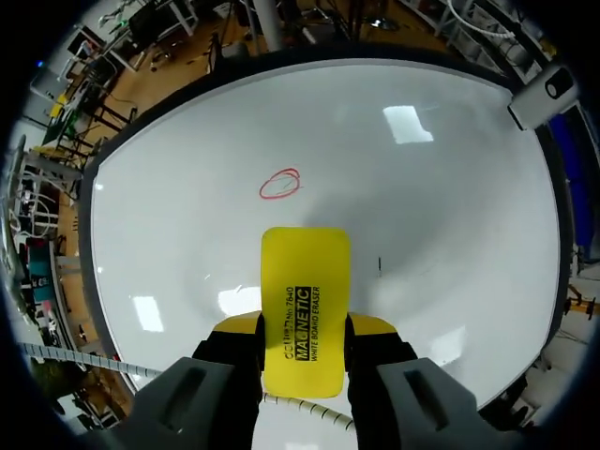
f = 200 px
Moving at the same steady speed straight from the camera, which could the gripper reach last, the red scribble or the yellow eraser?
The red scribble
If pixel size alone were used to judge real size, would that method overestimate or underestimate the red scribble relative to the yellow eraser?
Underestimate
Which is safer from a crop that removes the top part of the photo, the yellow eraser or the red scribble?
The yellow eraser
